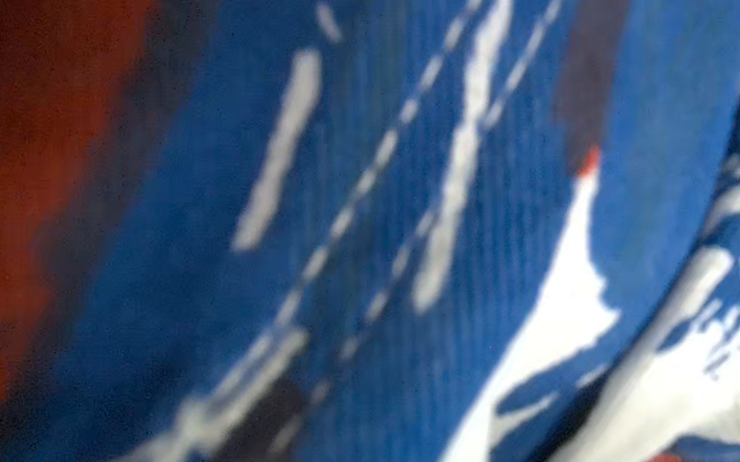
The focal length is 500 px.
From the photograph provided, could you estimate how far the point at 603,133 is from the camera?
0.056 m

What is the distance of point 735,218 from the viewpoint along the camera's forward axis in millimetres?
58

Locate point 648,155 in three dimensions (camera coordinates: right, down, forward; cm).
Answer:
(3.5, -0.9, 5.7)

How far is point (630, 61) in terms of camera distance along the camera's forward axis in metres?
0.056

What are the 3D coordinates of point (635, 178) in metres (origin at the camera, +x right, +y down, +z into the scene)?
(0.034, -0.006, 0.057)

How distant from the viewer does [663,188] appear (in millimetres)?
58

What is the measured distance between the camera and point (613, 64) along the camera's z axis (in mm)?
56

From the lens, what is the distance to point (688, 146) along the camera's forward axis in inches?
2.28

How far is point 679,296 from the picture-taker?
0.201 feet

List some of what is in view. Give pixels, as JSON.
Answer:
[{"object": "trousers", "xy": [407, 161]}]

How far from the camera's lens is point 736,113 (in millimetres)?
59
